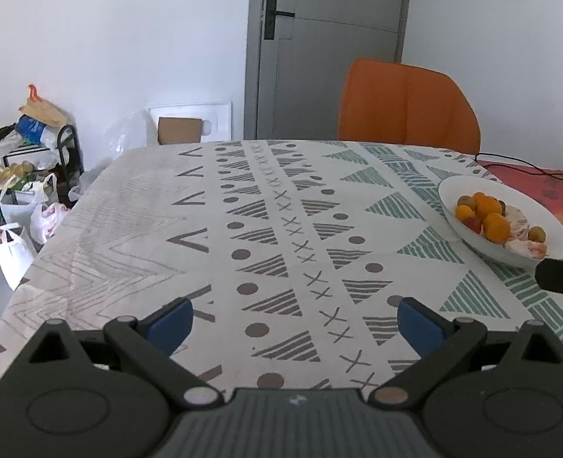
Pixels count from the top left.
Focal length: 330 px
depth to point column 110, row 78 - 1.44 m.
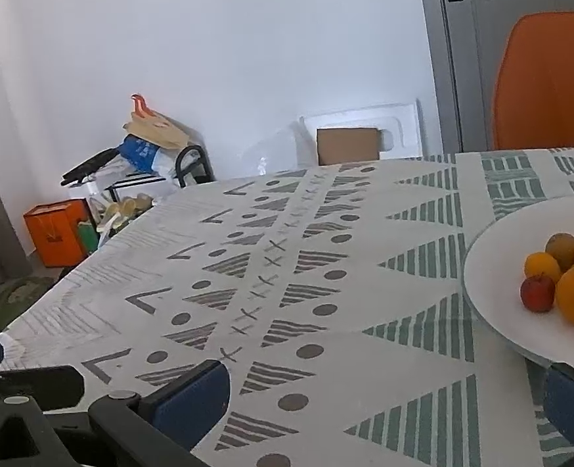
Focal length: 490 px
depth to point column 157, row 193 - 2.03 m.
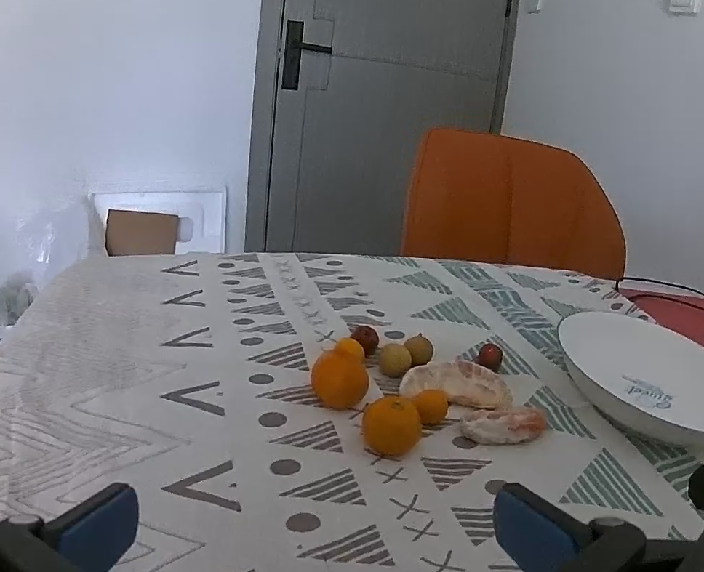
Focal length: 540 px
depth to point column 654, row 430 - 0.35 m.
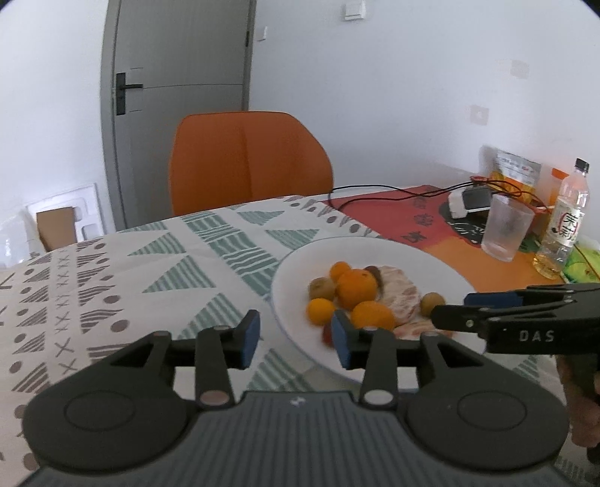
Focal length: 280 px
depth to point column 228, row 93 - 1.43 m.
